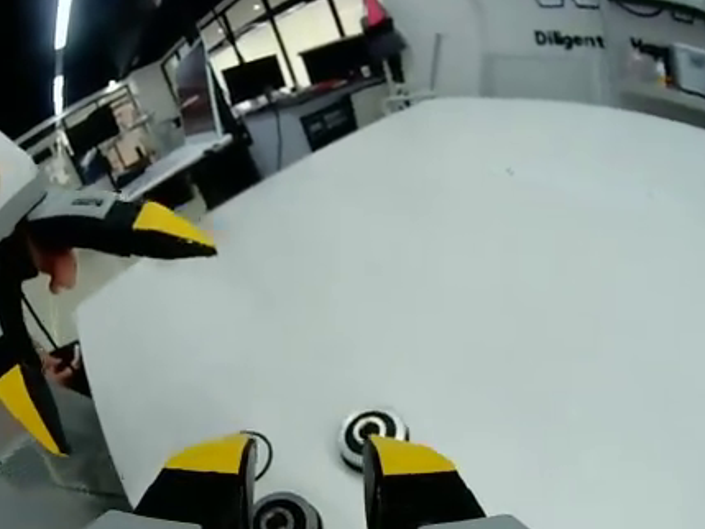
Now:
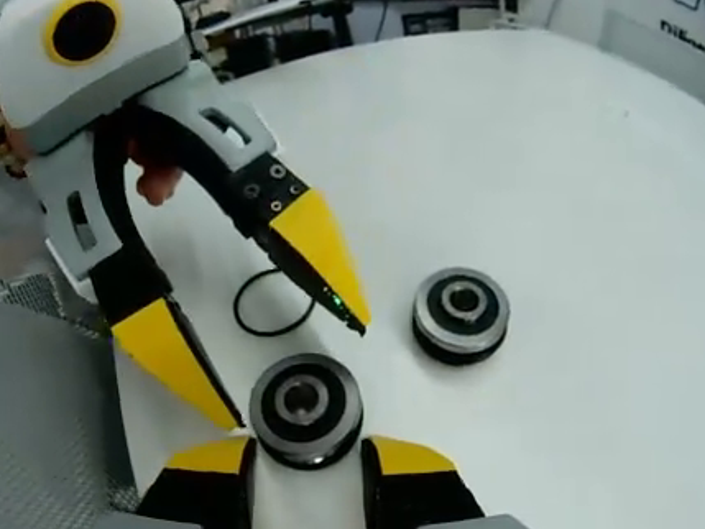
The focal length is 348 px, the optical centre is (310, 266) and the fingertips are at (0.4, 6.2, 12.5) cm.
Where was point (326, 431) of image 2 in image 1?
out of view
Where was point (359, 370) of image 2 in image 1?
[312, 492]
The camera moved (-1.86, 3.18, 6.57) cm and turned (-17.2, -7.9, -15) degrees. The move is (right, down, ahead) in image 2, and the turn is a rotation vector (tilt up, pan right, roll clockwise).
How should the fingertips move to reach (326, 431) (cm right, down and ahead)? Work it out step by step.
Same point in image 1: out of view, so can't triangulate
Depth: about 10.9 cm
Right of the camera: about 0.6 cm
Down from the camera: about 5.6 cm
From the fingertips = (right, down, depth) - fingertips = (0.6, 5.6, 10.9) - (0.4, 6.2, 12.5) = (0.2, -0.6, -1.6) cm
Would closing now pinch that exact spot? yes
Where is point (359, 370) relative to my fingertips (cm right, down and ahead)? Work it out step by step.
Same point in image 1: (312, 492)
Lens distortion: too large to triangulate
Depth: about 14.3 cm
Right of the camera: about 2.1 cm
Down from the camera: about 4.4 cm
From the fingertips = (right, down, depth) - fingertips = (2.1, 4.4, 14.3) - (0.4, 6.2, 12.5) = (1.7, -1.8, 1.8) cm
Would closing now pinch that exact spot? no
